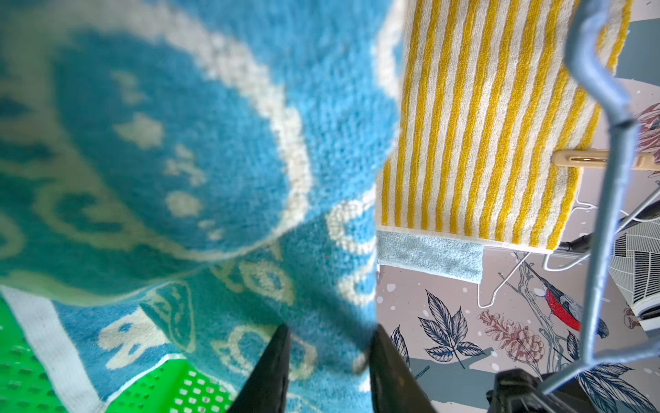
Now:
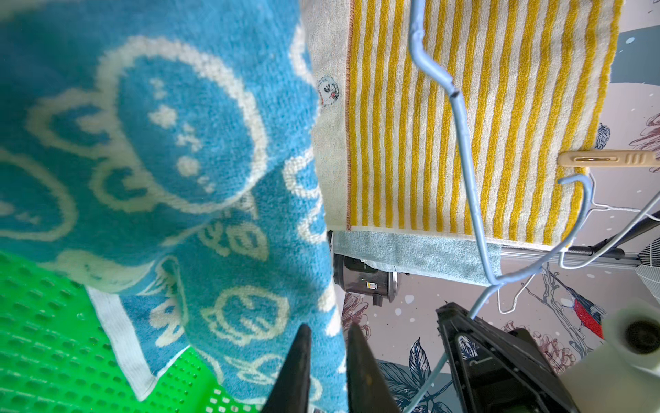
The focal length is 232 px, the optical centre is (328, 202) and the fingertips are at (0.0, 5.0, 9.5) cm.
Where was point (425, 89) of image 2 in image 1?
[416, 73]
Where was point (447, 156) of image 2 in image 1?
[436, 149]
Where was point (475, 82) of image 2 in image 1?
[471, 67]
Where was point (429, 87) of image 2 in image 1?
[420, 71]
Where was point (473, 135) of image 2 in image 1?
[466, 127]
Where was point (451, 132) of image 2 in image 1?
[441, 123]
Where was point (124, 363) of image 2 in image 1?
[63, 392]
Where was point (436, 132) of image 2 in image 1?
[426, 122]
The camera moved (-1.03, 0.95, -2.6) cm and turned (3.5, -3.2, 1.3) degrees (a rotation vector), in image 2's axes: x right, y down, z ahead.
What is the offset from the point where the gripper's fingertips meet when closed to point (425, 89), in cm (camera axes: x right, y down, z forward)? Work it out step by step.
In image 1: (416, 73)
Lens distortion: small
Corrected for the turn = (416, 73) rotated by (-3.5, 3.2, -1.3) degrees = (425, 86)
Parallax in y = 86 - 89 = -3 px, too small to triangulate
Depth: about 25.6 cm
Right of the camera: about 10.7 cm
Down from the camera: about -11.6 cm
From the fingertips = (right, down, depth) - fingertips = (10.7, -11.6, 25.6) - (0.0, 5.0, 9.5) = (10.7, -16.6, 16.1) cm
Would closing now pinch that exact spot? no
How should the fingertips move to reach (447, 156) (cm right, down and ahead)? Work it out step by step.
In image 1: (436, 149)
Lens distortion: small
Corrected for the turn = (436, 149) rotated by (-3.5, 3.2, -1.3) degrees = (450, 160)
Parallax in y = 160 - 156 = 4 px, too small to triangulate
Depth: about 26.7 cm
Right of the camera: about 13.7 cm
Down from the camera: about -4.9 cm
From the fingertips = (right, down, depth) - fingertips = (13.7, -4.9, 26.7) - (0.0, 5.0, 9.5) = (13.7, -9.9, 17.2) cm
Would closing now pinch that exact spot? no
